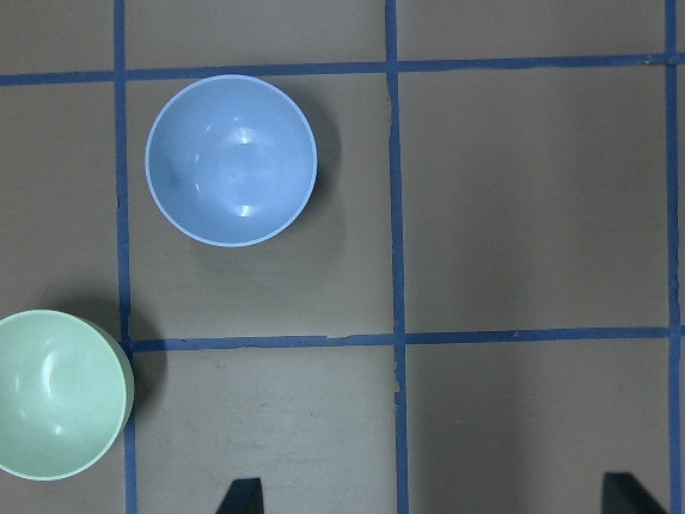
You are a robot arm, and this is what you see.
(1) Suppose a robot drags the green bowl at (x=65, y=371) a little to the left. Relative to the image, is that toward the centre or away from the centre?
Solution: Away from the centre.
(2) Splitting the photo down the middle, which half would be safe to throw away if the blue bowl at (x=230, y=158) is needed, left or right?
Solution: Right.
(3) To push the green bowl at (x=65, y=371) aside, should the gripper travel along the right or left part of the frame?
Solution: Left.
